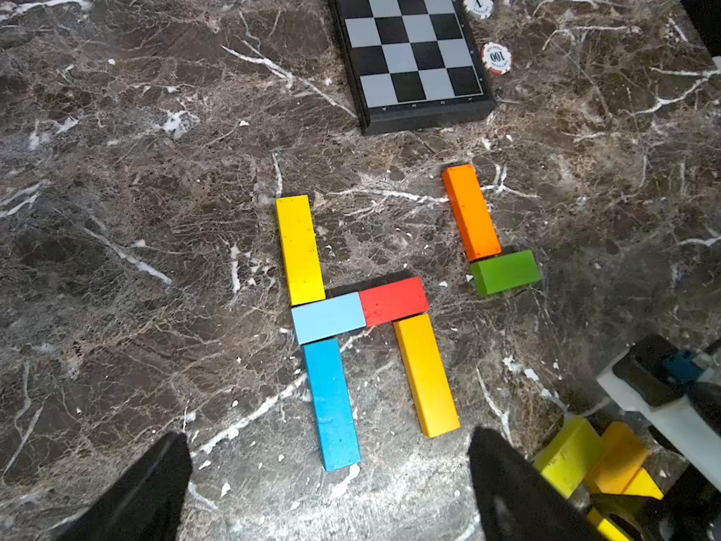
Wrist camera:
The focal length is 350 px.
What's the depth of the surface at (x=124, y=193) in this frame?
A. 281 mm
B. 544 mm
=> A
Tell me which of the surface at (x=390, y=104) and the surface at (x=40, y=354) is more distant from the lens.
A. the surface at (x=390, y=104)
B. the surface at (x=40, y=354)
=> A
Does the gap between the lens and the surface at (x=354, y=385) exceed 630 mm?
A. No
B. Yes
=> A
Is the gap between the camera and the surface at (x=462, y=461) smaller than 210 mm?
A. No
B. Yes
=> A
